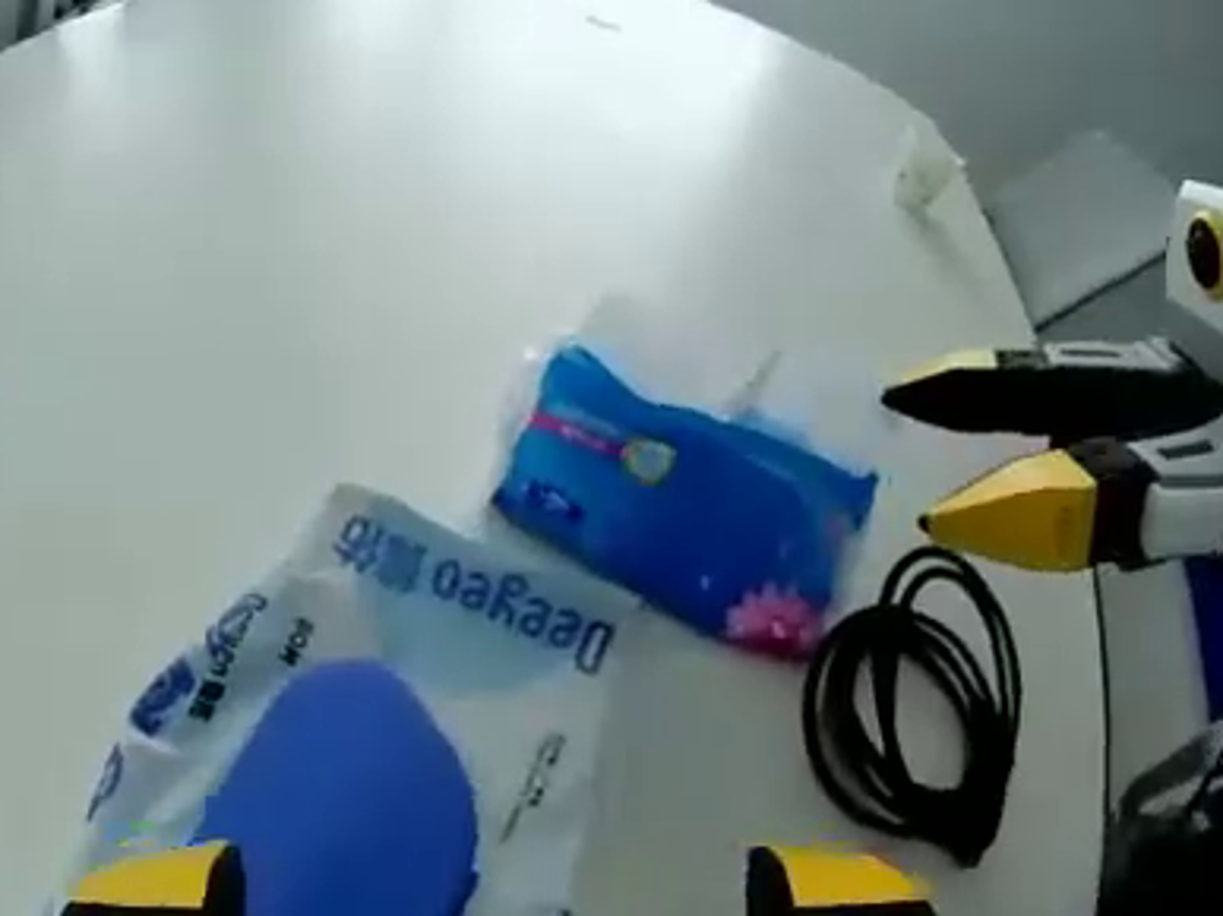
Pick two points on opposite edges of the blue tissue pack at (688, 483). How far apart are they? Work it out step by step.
Real span: about 7.2 cm
Edge pixels: (641, 595), (717, 418)
Span in pixels = sqrt((717 - 641)^2 + (595 - 418)^2) = 193 px
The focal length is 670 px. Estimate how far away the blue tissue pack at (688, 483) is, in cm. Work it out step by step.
Distance = focal length * real span / span in pixels = 670 * 7.2 / 193 = 25.0 cm
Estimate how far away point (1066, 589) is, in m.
0.302
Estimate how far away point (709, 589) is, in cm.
23.5
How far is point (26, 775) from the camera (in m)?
0.166
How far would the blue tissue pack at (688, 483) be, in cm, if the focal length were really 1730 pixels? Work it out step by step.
Distance = focal length * real span / span in pixels = 1730 * 7.2 / 193 = 64.5 cm
